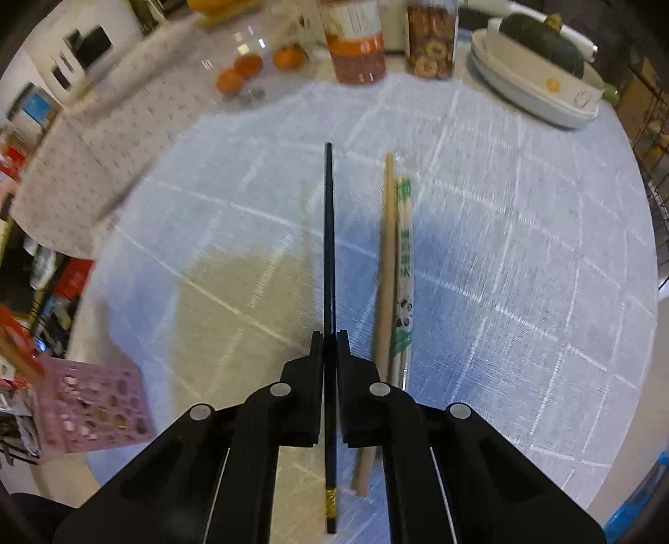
Between the spot at (425, 85) and the black chopstick at pixel (329, 234), which is at greater depth?
spot at (425, 85)
The checked tablecloth at pixel (523, 260) to the bare wooden chopstick at pixel (387, 260), how far, in metres? No need to be exact.
0.10
How far away does the spot at (385, 215) sit from the point where this was shot, in metres? No need to be exact.
0.17
What's the distance to the spot at (311, 370) from the camera position, in metres? No need to be exact.
0.08
